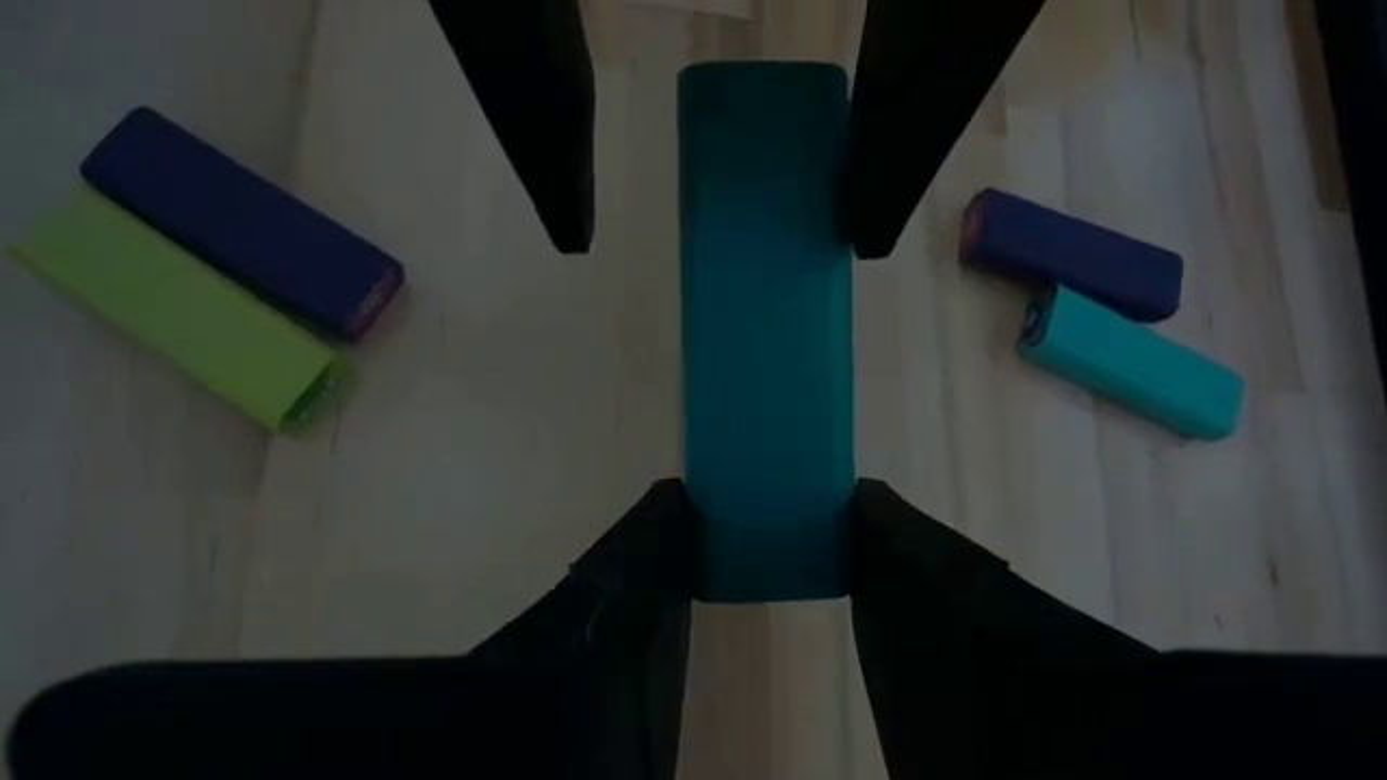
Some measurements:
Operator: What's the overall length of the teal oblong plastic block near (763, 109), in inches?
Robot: 2.9 in
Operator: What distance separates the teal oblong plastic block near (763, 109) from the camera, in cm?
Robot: 9.5 cm
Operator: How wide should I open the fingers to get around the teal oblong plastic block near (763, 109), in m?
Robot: 0.023 m
